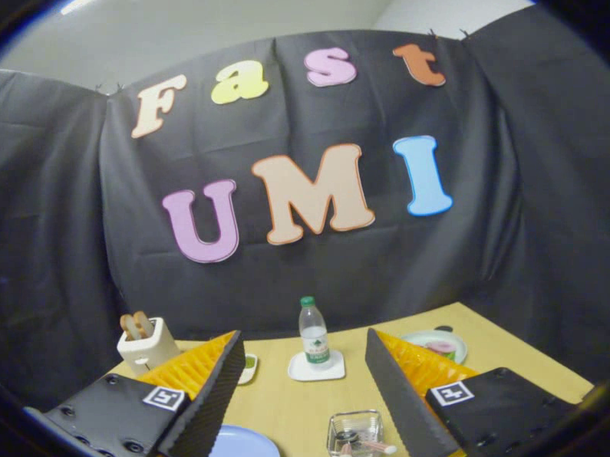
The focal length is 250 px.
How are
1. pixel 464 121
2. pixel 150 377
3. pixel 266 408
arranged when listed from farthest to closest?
pixel 464 121, pixel 266 408, pixel 150 377

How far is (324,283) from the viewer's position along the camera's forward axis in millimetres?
783

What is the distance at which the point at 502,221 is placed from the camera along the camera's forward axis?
678 mm

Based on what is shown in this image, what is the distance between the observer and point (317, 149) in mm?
765

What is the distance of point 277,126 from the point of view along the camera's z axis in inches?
30.19

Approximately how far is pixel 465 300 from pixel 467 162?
1.842 feet

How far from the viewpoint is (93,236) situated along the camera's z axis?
0.743 meters

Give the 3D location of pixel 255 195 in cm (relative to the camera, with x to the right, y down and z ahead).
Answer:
(-15.5, -11.9, 78.0)

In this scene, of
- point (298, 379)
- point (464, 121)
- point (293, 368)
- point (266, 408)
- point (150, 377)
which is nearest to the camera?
point (150, 377)

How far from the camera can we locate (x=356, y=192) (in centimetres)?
76.4

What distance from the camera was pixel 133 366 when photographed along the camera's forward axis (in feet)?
1.313

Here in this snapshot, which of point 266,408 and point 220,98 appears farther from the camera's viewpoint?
point 220,98

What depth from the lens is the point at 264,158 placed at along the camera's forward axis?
2.539ft

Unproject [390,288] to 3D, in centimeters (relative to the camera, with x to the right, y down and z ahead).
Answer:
(28.3, 22.7, 77.4)

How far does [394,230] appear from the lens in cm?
76.2

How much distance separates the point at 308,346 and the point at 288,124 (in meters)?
0.751

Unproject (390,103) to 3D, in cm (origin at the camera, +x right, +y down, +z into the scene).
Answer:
(29.4, -50.2, 74.1)

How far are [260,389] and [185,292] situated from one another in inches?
19.81

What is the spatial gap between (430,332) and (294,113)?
87.0 cm

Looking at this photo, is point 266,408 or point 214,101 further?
point 214,101

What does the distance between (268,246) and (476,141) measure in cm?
84.3

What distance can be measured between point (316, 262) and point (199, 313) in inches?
19.05

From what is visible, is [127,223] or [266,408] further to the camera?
[127,223]
